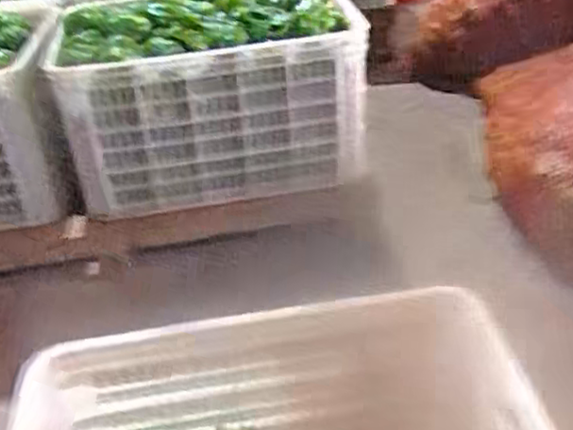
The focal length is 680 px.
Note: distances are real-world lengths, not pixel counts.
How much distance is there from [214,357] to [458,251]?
789 millimetres

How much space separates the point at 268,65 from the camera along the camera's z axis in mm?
1046

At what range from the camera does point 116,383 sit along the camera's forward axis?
810 millimetres

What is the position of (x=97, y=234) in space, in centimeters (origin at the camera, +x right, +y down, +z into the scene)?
(-32.4, 3.4, 117.1)

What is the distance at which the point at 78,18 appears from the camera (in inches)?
44.75

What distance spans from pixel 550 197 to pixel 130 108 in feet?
2.533

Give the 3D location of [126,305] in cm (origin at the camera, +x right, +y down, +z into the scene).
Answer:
(-29.0, 16.4, 123.8)

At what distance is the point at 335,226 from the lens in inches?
47.51

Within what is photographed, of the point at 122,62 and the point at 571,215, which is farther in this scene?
the point at 571,215

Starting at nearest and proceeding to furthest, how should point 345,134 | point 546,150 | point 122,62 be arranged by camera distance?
point 122,62, point 345,134, point 546,150

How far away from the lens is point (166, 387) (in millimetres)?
832

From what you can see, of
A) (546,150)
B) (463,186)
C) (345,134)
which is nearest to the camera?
(345,134)

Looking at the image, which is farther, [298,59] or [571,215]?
[571,215]

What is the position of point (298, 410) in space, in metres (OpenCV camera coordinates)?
(0.016, 0.249, 0.872)

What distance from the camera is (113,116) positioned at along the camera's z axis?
106.9 centimetres

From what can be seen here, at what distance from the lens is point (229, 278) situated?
4.042 feet

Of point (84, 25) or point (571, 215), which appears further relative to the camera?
point (571, 215)

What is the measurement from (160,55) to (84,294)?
46.5 centimetres

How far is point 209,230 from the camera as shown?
3.927ft

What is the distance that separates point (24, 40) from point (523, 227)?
0.980 meters

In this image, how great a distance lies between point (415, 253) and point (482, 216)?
0.180m

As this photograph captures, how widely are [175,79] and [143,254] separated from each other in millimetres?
331

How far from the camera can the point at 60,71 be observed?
104.5 centimetres
